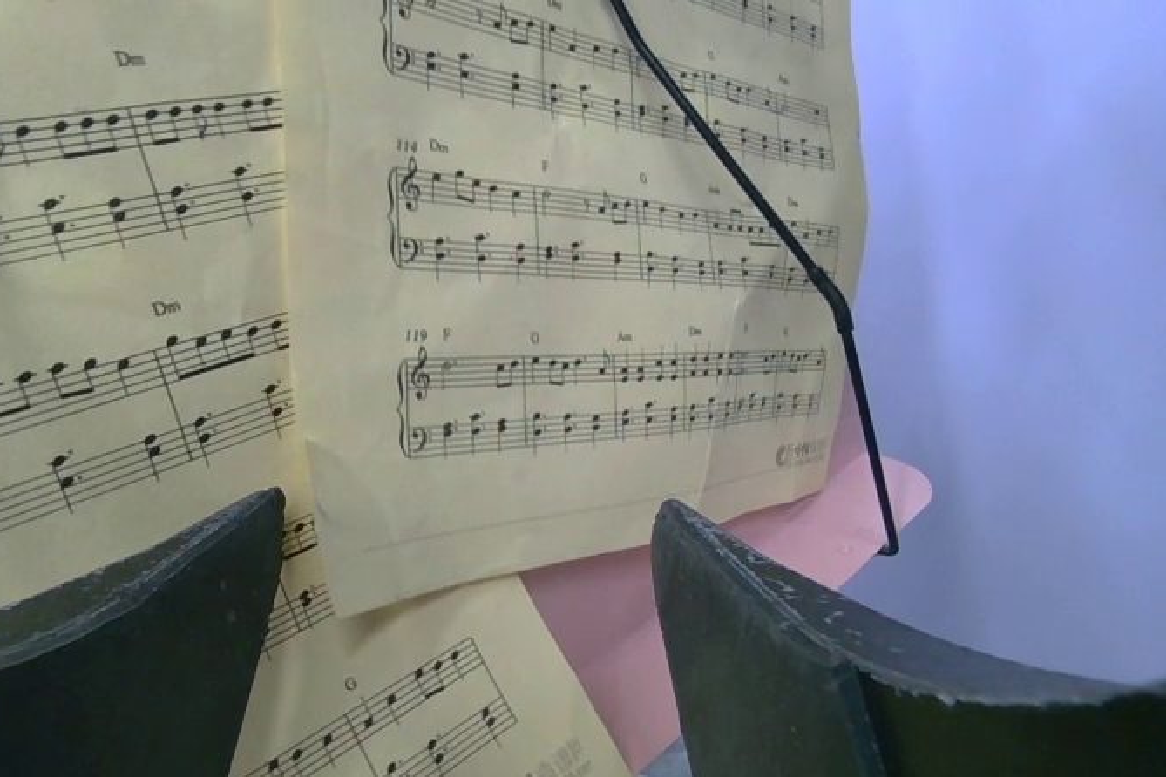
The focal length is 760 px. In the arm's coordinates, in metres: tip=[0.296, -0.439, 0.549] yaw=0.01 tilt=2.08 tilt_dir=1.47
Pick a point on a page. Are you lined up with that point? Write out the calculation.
Page: pixel (565, 366)
Where the gripper would land if lowered vertically: (514, 725)
Offset right in the picture ≈ 0.026 m
Offset up in the picture ≈ 0.046 m
Picture right, in the arm's axes = (cos(yaw), sin(yaw)) = (cos(0.01), sin(0.01)) = (1.000, 0.010)
Picture up, in the arm's axes = (-sin(yaw), cos(yaw)) = (-0.010, 1.000)
Move = offset right × picture right + offset up × picture up = 0.026 × (1.000, 0.010) + 0.046 × (-0.010, 1.000) = (0.026, 0.046) m
New position = tip + move = (0.296, -0.439) + (0.026, 0.046) = (0.322, -0.393) m
Length of the move = √(0.026² + 0.046²) = 0.053 m
Lined up (within 0.02 m)? 0.053 ≥ 0.02, so no
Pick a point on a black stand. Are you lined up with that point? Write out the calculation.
Black stand: pixel (792, 243)
Where the gripper would land if lowered vertically: (514, 725)
Offset right in the picture ≈ 0.091 m
Offset up in the picture ≈ 0.069 m
Picture right, in the arm's axes = (cos(yaw), sin(yaw)) = (cos(0.01), sin(0.01)) = (1.000, 0.010)
Picture up, in the arm's axes = (-sin(yaw), cos(yaw)) = (-0.010, 1.000)
Move = offset right × picture right + offset up × picture up = 0.091 × (1.000, 0.010) + 0.069 × (-0.010, 1.000) = (0.090, 0.070) m
New position = tip + move = (0.296, -0.439) + (0.090, 0.070) = (0.386, -0.369) m
Length of the move = √(0.090² + 0.070²) = 0.114 m
Lined up (within 0.02 m)? 0.114 ≥ 0.02, so no
